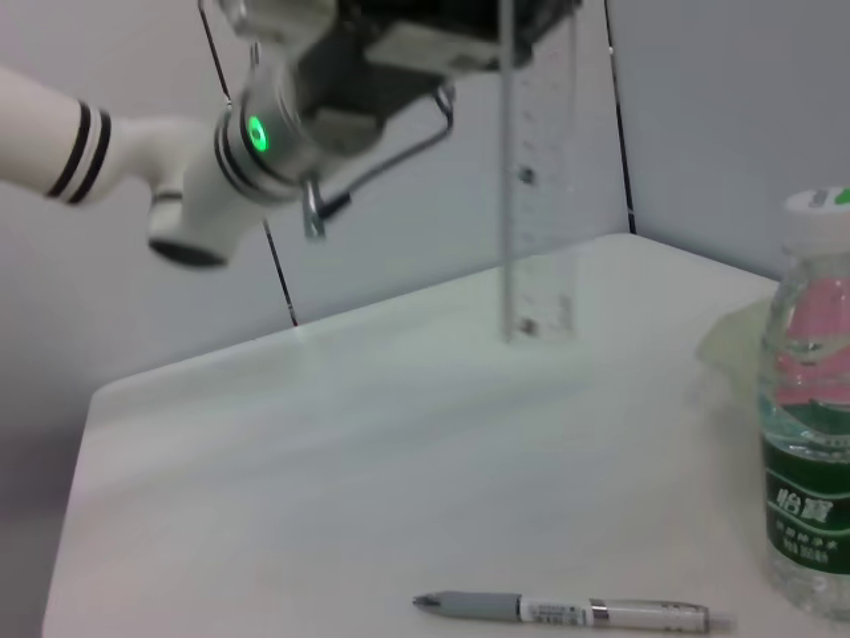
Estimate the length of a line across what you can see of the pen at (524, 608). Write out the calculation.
True size ≈ 14.9 cm
Opposite edges: (413, 603), (730, 619)
Size in the image = √((730 - 413)² + (619 - 603)²) = 317 px
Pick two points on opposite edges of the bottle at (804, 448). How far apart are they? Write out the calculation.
True size ≈ 18.1 cm
Opposite edges: (804, 193), (804, 608)
Size in the image = 608 - 193 = 415 px
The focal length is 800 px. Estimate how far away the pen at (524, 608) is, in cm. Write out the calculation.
Distance = focal length × true size / size in the image = 800 × 14.9 / 317 = 37.6 cm
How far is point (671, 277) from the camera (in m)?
0.77
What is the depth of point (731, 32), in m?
0.67
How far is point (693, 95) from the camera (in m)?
0.75
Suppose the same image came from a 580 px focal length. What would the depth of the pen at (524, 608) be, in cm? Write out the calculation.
Distance = focal length × true size / size in the image = 580 × 14.9 / 317 = 27.3 cm
